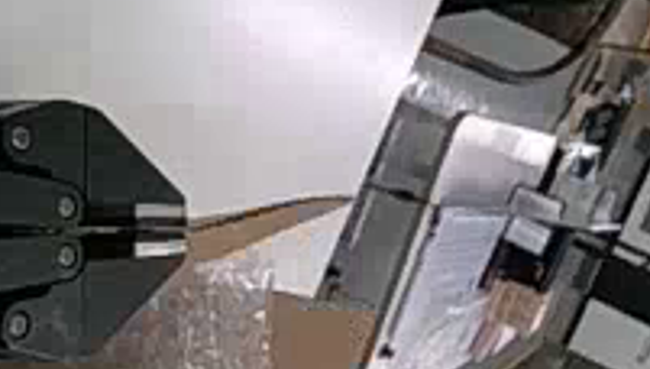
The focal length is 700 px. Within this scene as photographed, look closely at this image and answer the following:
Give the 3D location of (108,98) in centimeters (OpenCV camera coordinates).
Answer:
(-10.0, -4.0, 36.3)

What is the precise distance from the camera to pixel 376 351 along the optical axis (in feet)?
3.584

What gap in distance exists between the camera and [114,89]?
1.196ft

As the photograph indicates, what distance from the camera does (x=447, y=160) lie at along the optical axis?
1.033m

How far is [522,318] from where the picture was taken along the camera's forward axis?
1.532 meters

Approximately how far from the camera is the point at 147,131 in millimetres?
389

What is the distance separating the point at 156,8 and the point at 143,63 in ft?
0.090

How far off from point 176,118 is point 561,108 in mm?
4567

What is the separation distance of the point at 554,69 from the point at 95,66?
1086 millimetres

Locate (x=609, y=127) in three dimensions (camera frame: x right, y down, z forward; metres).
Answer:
(2.193, -0.451, 5.145)

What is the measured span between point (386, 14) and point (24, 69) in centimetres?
26.1

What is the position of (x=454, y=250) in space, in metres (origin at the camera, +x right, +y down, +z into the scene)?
(0.224, 0.114, 1.187)

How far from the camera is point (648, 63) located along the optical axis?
190.55 inches

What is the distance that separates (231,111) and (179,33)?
0.210ft

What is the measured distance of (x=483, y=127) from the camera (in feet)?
3.594

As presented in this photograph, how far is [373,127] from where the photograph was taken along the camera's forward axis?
0.563 meters

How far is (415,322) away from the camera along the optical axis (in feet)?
3.755
